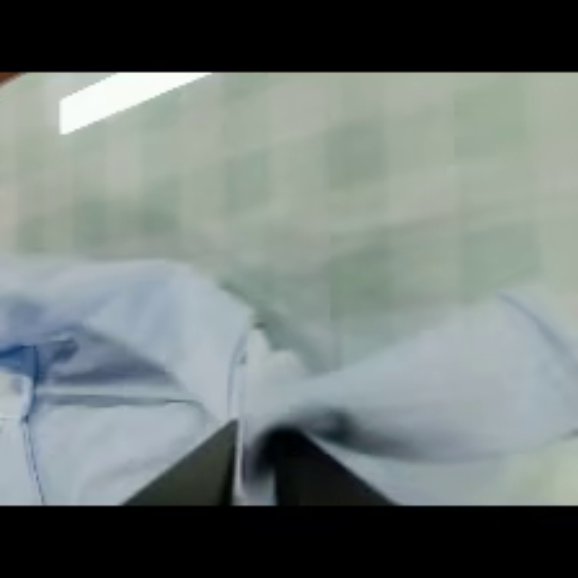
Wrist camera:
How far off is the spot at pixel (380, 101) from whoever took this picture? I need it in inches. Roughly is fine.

14

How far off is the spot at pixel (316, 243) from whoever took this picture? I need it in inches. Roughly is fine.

15

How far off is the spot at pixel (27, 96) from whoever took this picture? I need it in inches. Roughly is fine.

22

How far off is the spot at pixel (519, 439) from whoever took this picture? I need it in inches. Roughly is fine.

12

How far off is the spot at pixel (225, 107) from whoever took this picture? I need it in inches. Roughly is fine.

17

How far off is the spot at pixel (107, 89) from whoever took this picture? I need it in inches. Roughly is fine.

20

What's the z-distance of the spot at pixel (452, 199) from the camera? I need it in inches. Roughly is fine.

13

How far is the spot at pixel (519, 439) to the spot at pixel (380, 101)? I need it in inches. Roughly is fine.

8

